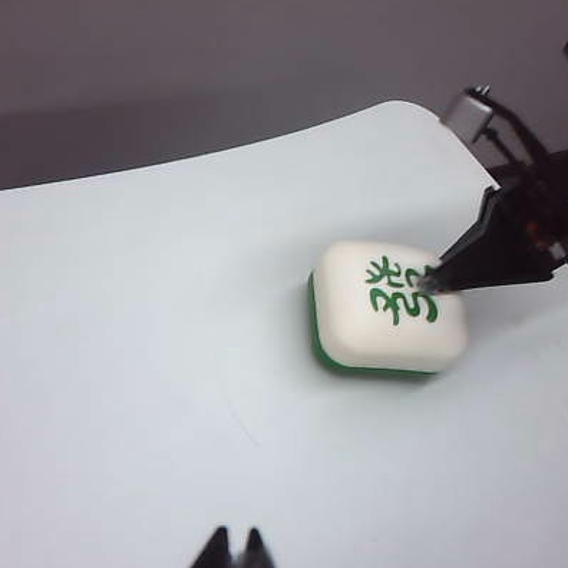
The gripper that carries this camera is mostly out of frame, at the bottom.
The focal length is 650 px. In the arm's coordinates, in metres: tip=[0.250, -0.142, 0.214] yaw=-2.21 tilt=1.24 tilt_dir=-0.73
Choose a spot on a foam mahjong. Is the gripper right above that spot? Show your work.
Foam mahjong: pixel (386, 309)
Where the gripper would land: below the image
Offset right in the image ≈ 0.125 m
Offset up in the image ≈ 0.241 m
Image right, in the arm's axes = (cos(yaw), sin(yaw)) = (cos(-2.21), sin(-2.21)) = (-0.597, -0.803)
Image up, in the arm's axes = (-sin(yaw), cos(yaw)) = (0.803, -0.597)
Move = offset right * image right + offset up * image up = 0.125 * (-0.597, -0.803) + 0.241 * (0.803, -0.597) = (0.119, -0.244) m
New position = tip + move = (0.250, -0.142) + (0.119, -0.244) = (0.369, -0.386) m
Length of the move = sqrt(0.119^2 + (-0.244)^2) = 0.271 m
Lined up (within 0.02 m)? 0.271 >= 0.02, so no
